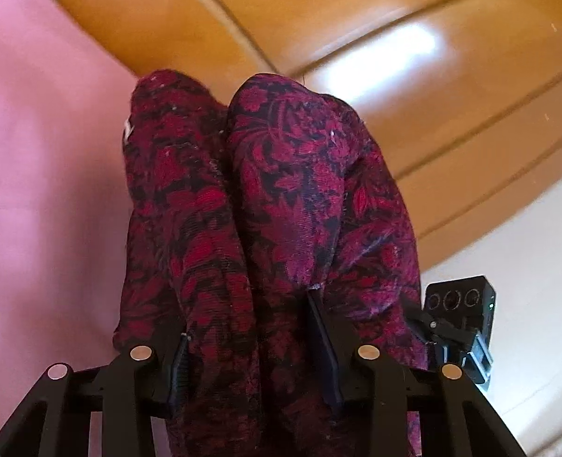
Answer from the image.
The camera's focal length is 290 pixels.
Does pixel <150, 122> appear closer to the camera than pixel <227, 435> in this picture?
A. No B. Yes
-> A
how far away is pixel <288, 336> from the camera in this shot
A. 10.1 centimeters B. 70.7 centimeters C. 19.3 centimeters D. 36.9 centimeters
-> A
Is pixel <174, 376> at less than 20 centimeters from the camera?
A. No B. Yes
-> B
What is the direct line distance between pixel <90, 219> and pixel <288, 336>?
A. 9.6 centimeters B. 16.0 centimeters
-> B
